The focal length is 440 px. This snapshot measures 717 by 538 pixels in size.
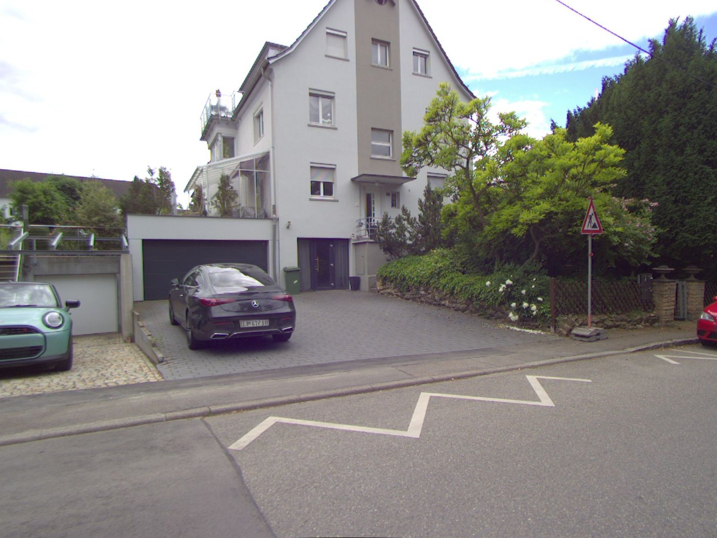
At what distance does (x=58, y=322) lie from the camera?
647cm

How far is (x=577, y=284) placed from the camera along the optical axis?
10761 mm

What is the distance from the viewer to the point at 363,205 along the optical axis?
768 inches

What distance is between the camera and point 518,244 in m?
12.4

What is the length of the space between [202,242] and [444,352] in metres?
11.9

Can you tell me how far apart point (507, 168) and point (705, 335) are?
18.2 ft

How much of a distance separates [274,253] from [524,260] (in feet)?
31.8

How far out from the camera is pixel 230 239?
668 inches

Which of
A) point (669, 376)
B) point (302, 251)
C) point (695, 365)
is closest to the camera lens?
point (669, 376)

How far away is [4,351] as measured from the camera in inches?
233

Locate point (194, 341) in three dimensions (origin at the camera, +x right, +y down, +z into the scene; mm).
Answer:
(-2868, 1220, 7641)

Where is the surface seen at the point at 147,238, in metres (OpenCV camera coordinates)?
(-7.50, -1.05, 15.58)

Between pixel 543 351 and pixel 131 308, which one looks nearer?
pixel 543 351

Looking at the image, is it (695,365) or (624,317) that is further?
(624,317)

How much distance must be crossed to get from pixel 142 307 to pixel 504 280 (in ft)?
31.9

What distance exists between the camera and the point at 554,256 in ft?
42.4

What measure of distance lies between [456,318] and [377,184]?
10049mm

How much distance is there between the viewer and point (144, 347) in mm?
8326

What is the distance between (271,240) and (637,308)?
40.3 ft

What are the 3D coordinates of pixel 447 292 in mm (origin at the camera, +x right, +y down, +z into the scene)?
(2674, 667, 13397)

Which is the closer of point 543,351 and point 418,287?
point 543,351

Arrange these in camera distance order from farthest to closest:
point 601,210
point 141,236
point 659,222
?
point 141,236, point 659,222, point 601,210

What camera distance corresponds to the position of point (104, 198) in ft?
52.1
